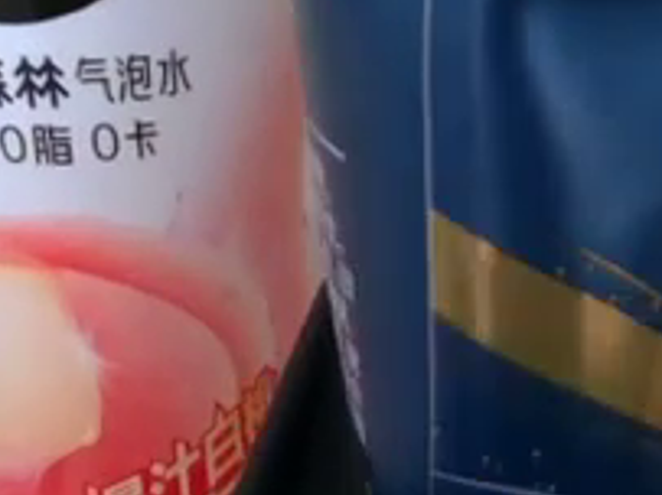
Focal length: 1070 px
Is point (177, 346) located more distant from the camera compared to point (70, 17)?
yes
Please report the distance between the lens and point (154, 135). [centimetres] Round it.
It's about 12cm away.
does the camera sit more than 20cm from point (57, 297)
no
